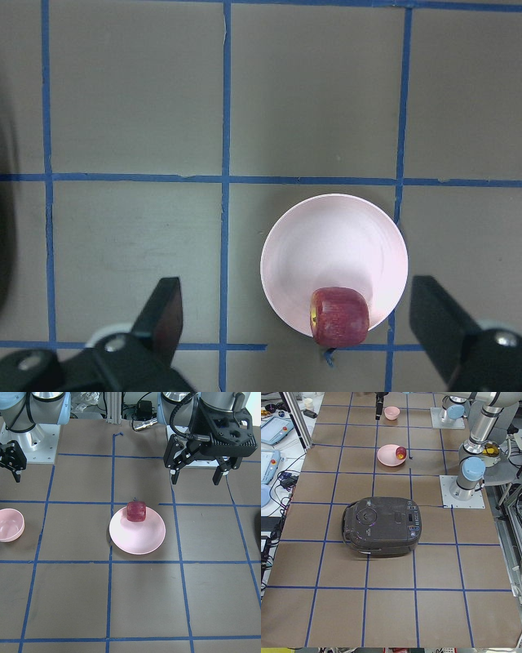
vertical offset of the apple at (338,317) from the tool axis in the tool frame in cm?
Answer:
Down by 17.0cm.
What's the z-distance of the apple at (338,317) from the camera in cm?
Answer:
Approximately 46.1cm.
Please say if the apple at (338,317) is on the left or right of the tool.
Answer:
Right.
